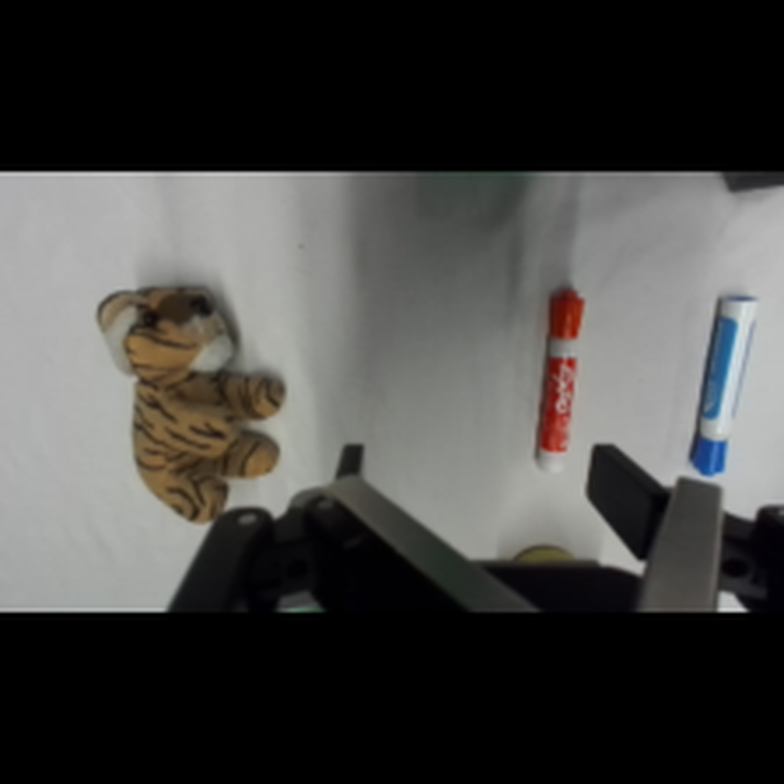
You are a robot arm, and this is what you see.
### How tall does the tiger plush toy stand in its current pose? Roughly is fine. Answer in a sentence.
The tiger plush toy rises 3 inches from the table.

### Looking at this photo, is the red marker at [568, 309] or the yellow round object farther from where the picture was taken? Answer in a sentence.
From the camera's viewpoint, the farther of the red marker at [568, 309] and the yellow round object is the yellow round object.

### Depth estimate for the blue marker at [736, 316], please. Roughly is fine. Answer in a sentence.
The blue marker at [736, 316] sits 11 inches from the camera.

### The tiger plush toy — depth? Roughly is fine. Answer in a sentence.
The depth of the tiger plush toy is 9 inches.

